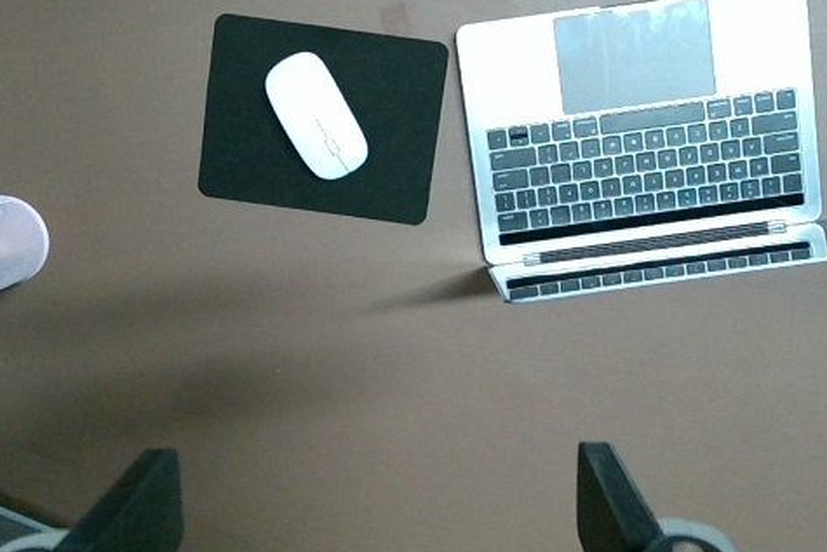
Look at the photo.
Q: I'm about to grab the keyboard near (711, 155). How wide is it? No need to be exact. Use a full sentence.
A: The keyboard near (711, 155) is approximately 0.10 meters in width.
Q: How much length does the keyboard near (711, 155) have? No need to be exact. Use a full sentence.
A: The true length of the keyboard near (711, 155), not its pixel size, is 0.27 meters.
